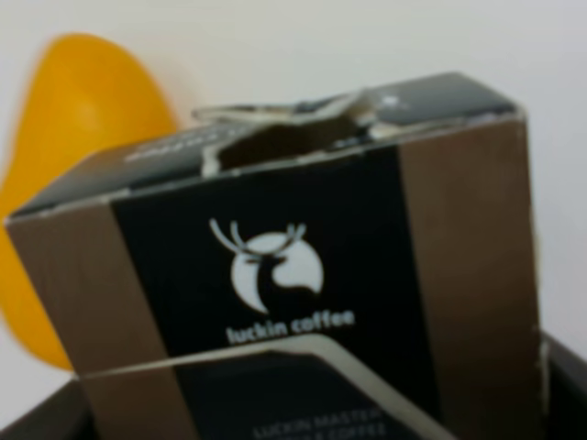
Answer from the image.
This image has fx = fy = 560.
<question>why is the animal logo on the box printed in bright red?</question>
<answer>It isn't red, the logo is white on a black background.</answer>
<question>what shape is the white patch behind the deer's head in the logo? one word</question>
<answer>Circle</answer>
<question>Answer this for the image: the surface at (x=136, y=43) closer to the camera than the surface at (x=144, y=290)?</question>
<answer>No.</answer>
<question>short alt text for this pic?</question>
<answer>Torn luckin coffee box beside an orange object</answer>
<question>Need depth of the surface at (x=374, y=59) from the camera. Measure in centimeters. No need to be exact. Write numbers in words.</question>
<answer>Twenty centimetres.</answer>
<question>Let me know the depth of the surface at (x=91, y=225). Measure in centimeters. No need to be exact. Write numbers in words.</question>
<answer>Seven centimetres.</answer>
